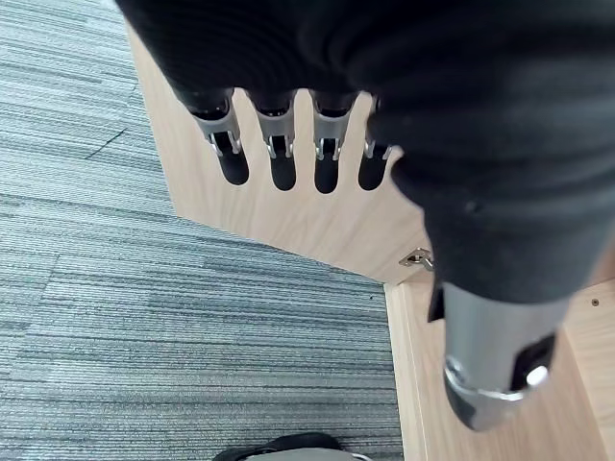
Is the gap between the camera and the surface at (128, 303) smaller than 80 centimetres?
yes
Is the gap between the camera and the surface at (115, 197) smaller than 74 centimetres?
yes
Is the gap between the camera and the surface at (566, 216) smaller than 7.1 centimetres?
yes
Is the gap between the camera and the surface at (194, 339) smaller than 20 centimetres?
no
Is the gap between the camera and the surface at (567, 373) smaller than 90 centimetres?
yes
Is the gap between the camera and the surface at (470, 345) smaller than 14 centimetres?
yes
How much distance separates the camera from the surface at (229, 175) in cm? Roughly is fine.
16 centimetres
